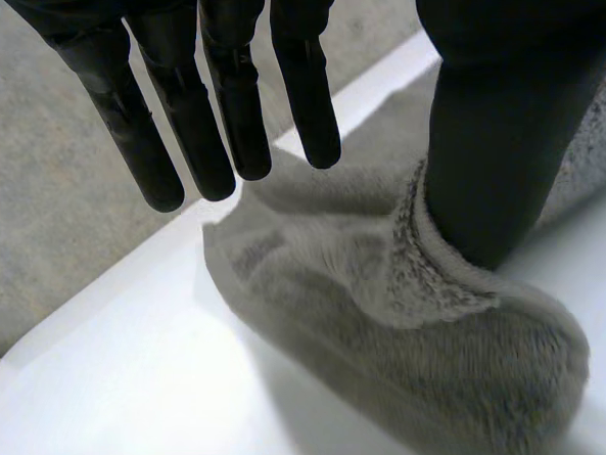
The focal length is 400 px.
> What is the Euclidean distance between the spot at (150, 443) and the spot at (45, 302) (m)? Just the number.
0.488
> When you look at this picture and think about how far things are from the camera, which would you say is nearer, the spot at (146, 355) or the spot at (41, 168)?
spot at (146, 355)
> Find the distance between the spot at (191, 271) and the camera. (in m) Just the number.
0.417
> Compute the norm of the vector from the spot at (146, 355) to the spot at (41, 168). (in m) Just the number.
0.397
